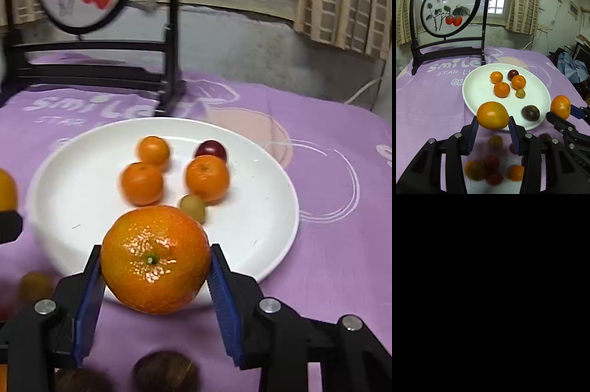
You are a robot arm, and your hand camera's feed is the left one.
The actual distance between the spot at pixel (97, 278) and the mandarin near (156, 259) is close to 2 centimetres.
Of the two, the spot at pixel (97, 278) and the spot at pixel (172, 380), the farther is the spot at pixel (172, 380).
From the spot at pixel (143, 263) to the spot at pixel (164, 97) it is 35 centimetres.
Seen from the camera, the spot at pixel (194, 52) lies further off than the spot at pixel (143, 263) by about 88 centimetres.
Taking depth into account, the spot at pixel (227, 55) and the spot at pixel (172, 380) are 104 centimetres apart.
Judging by eye, the mandarin near (156, 259) is 10 centimetres from the camera.
Measured from the camera, the spot at pixel (227, 55) sits behind the spot at pixel (164, 97) by 56 centimetres.
